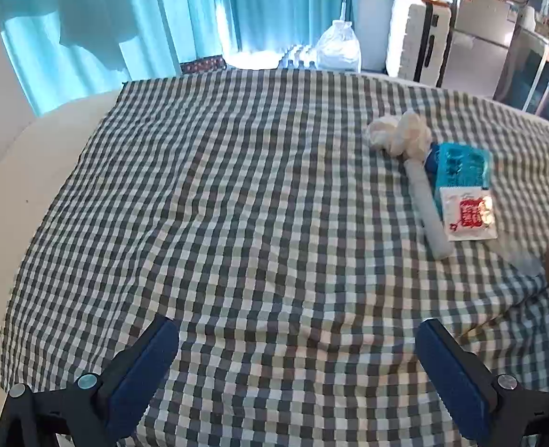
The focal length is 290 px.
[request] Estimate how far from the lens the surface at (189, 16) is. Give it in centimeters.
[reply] ~134.7 cm
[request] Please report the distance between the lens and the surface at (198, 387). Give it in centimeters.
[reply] ~21.1 cm
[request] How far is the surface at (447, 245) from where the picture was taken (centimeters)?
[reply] ~25.8 cm
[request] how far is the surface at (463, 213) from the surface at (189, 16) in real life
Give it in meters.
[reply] ~1.780 m
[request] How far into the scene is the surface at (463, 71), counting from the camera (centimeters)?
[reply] ~128.5 cm
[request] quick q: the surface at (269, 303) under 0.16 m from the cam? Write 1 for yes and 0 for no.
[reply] 0
